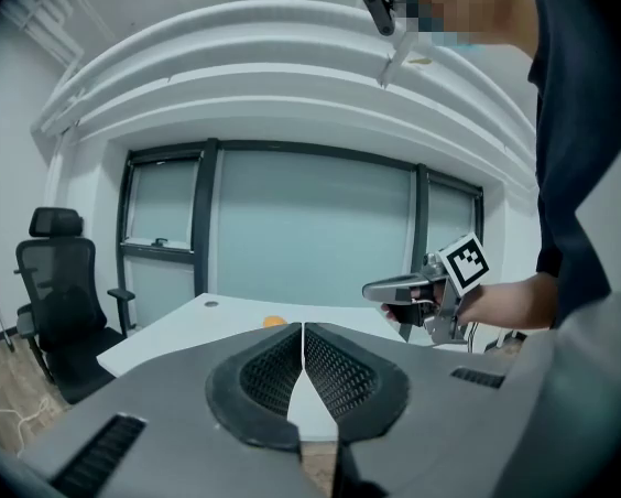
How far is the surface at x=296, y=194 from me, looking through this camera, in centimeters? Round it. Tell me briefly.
Seen from the camera, the surface at x=296, y=194 lies at a depth of 120 centimeters.
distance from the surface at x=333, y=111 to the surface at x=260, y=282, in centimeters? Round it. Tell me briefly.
The estimated distance from the surface at x=260, y=282 to the surface at x=333, y=111 is 129 centimeters.
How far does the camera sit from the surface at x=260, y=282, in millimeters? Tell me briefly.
The estimated depth of the surface at x=260, y=282 from the camera is 1236 millimeters.
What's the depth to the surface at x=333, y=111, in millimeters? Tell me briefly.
The camera is separated from the surface at x=333, y=111 by 834 millimeters.
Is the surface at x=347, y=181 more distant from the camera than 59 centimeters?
Yep.
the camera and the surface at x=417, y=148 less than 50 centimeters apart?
Nope.
